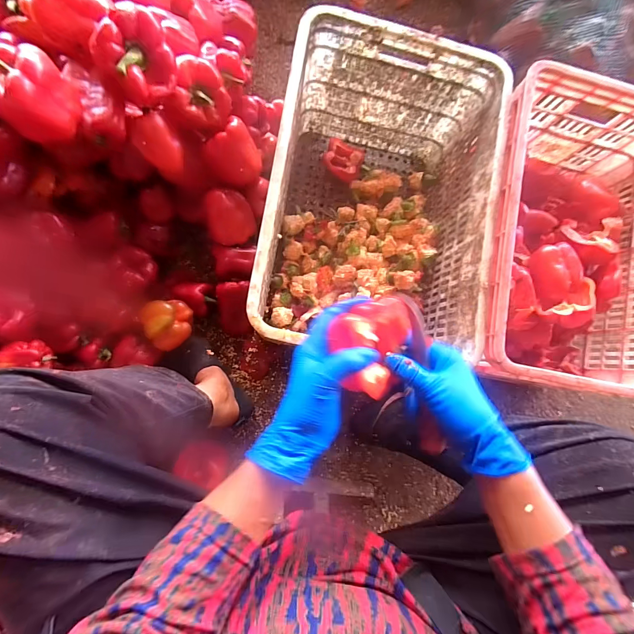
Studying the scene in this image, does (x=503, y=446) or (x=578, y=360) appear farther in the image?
(x=578, y=360)

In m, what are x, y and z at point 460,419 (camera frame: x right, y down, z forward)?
(0.134, 0.096, 0.310)

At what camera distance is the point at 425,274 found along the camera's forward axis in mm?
683

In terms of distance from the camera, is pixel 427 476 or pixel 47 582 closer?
pixel 47 582

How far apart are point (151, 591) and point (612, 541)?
1.387ft

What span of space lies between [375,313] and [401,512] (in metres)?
0.60

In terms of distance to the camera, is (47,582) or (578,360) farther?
(578,360)

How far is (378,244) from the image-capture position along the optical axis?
28.08 inches

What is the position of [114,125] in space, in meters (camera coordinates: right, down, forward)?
(-0.304, -0.287, 0.505)

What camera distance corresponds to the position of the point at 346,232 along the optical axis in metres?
0.71

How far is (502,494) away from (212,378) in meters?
0.47

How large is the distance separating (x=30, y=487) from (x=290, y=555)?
253 mm

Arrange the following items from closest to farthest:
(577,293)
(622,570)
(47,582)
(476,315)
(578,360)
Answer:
(47,582)
(622,570)
(476,315)
(577,293)
(578,360)

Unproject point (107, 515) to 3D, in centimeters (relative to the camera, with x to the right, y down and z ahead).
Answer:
(-18.9, 18.0, 29.3)

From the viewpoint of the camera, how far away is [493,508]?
1.032ft

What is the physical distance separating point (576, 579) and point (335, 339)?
27.5cm

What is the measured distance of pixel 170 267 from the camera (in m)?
0.70

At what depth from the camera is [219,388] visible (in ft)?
1.94

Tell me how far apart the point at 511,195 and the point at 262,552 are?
596 millimetres

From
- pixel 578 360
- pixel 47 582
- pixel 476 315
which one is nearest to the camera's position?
pixel 47 582

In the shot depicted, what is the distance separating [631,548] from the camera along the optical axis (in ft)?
1.05

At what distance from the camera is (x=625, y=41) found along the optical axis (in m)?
0.70

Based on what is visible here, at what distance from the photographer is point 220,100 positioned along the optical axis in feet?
1.86
